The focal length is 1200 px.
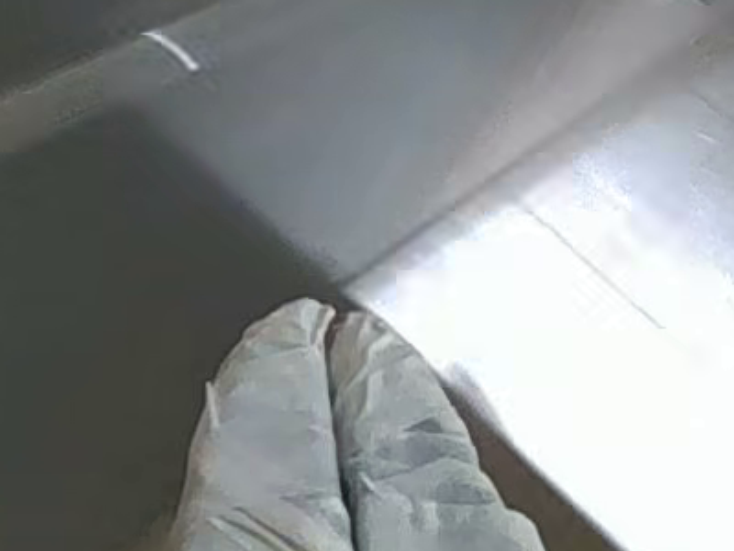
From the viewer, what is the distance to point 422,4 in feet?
2.651

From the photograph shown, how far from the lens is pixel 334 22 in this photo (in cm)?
71.5

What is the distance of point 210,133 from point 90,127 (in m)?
0.123

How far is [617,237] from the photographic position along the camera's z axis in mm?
2035

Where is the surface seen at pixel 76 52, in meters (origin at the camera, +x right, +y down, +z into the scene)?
(-0.123, -0.093, 0.511)

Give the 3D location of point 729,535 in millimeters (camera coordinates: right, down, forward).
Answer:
(488, 357, 1701)

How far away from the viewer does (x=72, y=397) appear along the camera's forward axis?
793 mm

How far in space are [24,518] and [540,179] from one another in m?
1.327

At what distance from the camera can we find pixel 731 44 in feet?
8.503

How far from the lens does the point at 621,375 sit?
5.983 ft

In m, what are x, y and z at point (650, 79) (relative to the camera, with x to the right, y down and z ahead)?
(0.511, -0.354, 2.387)

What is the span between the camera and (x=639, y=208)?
211.4 centimetres

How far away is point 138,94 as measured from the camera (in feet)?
1.913

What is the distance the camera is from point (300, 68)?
72.3 centimetres

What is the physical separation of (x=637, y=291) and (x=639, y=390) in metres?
0.205
